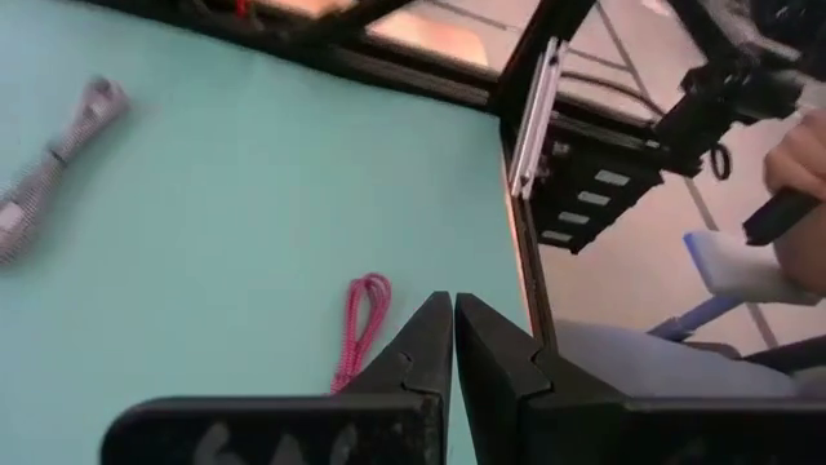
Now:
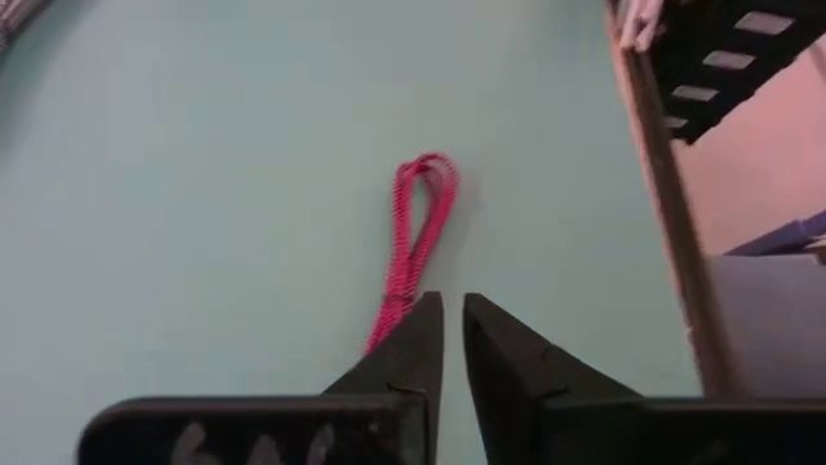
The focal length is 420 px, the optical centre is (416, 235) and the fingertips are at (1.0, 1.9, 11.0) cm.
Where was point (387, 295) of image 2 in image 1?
[338, 373]
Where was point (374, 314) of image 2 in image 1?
[327, 386]
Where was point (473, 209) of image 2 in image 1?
[398, 317]
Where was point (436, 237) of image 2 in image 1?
[374, 333]
